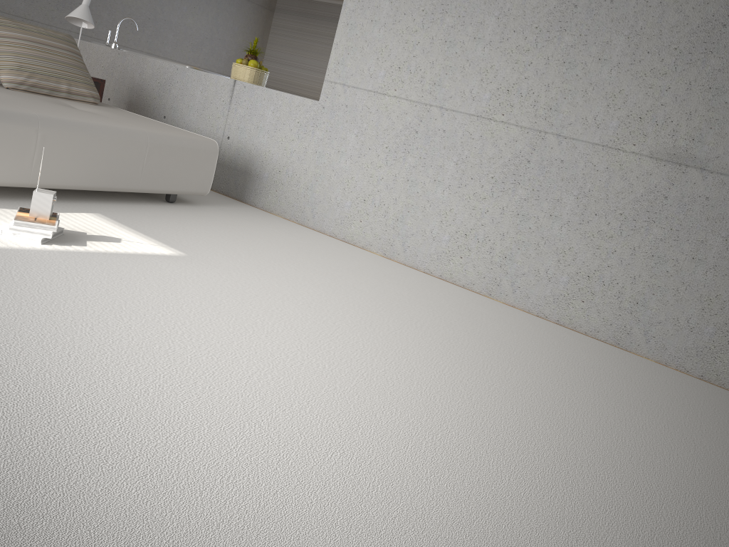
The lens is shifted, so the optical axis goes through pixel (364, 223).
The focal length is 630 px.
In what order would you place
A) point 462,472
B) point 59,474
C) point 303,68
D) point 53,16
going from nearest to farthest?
point 59,474
point 462,472
point 53,16
point 303,68

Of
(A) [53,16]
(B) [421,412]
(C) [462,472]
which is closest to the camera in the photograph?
(C) [462,472]

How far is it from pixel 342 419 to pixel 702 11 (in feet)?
10.6

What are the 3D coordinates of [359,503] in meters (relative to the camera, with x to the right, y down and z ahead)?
(-0.01, 0.73, 1.64)

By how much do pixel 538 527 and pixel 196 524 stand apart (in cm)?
94

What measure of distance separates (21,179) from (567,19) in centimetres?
350

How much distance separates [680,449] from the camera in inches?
101

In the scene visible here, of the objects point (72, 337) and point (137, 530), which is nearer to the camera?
point (137, 530)

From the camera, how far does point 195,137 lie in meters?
4.68

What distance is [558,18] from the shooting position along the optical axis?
4.13m

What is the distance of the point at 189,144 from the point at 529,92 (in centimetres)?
243

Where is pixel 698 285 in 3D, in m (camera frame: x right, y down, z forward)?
(1.98, 0.37, 3.72)

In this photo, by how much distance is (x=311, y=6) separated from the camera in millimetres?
10156

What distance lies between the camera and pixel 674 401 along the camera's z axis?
3.17 metres

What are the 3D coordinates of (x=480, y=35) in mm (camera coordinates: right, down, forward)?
(811, -1311, 4410)

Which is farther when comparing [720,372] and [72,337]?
[720,372]

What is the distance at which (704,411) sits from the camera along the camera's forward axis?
314cm

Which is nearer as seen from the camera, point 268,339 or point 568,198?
point 268,339

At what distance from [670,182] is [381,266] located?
1927mm

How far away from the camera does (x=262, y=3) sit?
33.7 feet

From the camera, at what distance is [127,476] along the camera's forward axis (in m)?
1.50

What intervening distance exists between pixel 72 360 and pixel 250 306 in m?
1.00

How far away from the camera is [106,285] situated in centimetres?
270
